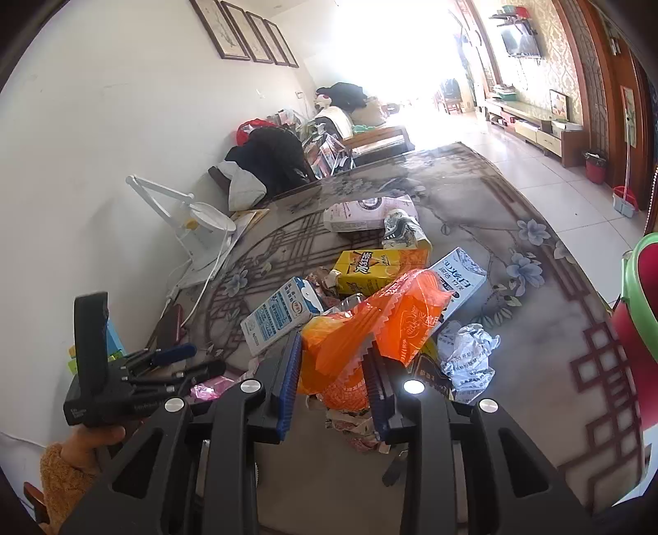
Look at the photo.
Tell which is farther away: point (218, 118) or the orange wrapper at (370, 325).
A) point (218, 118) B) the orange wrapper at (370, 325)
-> A) point (218, 118)
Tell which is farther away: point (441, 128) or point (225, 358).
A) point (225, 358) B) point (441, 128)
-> B) point (441, 128)
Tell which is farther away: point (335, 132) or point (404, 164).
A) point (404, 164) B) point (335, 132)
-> B) point (335, 132)
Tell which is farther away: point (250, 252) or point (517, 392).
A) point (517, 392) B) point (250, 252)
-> B) point (250, 252)
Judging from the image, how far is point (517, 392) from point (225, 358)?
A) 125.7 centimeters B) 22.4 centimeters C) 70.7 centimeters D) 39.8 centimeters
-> D) 39.8 centimeters
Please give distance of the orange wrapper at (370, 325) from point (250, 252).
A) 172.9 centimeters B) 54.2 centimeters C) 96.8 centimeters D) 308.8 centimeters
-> B) 54.2 centimeters
